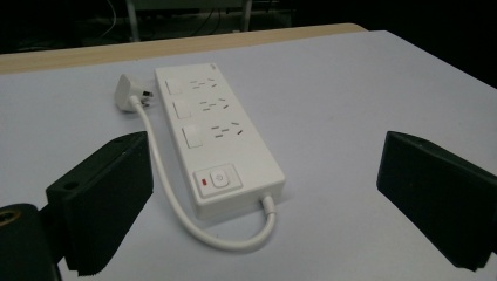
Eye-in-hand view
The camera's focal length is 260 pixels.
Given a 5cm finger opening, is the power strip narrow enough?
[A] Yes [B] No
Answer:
B
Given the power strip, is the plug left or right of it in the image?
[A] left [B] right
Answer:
A
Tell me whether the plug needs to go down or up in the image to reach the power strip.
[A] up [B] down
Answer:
B
